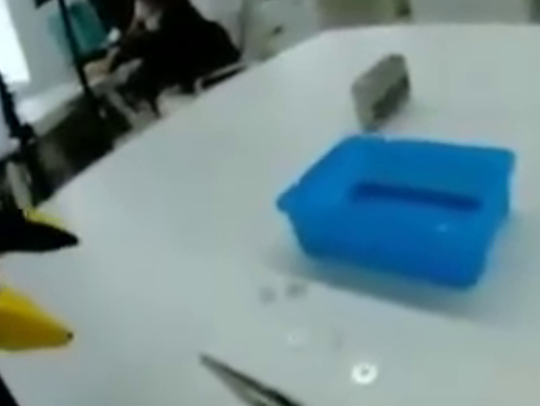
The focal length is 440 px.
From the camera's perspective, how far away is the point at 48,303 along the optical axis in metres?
0.456

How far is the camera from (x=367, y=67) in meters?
0.827

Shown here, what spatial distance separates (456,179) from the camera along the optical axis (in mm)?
364

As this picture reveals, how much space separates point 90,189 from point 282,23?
2.726m

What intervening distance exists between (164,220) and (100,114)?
185.4cm

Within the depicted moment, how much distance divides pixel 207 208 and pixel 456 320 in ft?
1.061

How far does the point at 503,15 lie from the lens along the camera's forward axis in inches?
83.63

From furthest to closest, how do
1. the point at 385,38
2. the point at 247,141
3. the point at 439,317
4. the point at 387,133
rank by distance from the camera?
the point at 385,38, the point at 247,141, the point at 387,133, the point at 439,317

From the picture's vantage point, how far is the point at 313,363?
0.279 metres

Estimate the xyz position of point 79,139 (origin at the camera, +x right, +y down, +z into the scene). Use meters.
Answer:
(-1.130, -0.362, 2.368)

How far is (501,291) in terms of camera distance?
0.272 metres

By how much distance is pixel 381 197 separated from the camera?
414mm

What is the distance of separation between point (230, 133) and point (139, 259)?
0.306 m

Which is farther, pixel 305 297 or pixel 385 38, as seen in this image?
pixel 385 38

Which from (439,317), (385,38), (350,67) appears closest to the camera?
(439,317)

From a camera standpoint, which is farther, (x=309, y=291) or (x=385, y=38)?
(x=385, y=38)

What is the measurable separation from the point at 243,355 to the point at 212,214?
21.7cm

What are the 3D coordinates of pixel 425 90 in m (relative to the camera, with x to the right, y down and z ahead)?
(0.235, -0.180, 0.636)

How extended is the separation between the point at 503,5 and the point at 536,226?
239.8 centimetres

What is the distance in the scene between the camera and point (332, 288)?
333 millimetres

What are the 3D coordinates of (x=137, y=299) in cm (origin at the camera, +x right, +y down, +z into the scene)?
(-13.3, 8.9, 40.7)

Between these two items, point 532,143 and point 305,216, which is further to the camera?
point 532,143

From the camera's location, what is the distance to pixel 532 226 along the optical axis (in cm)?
31.2
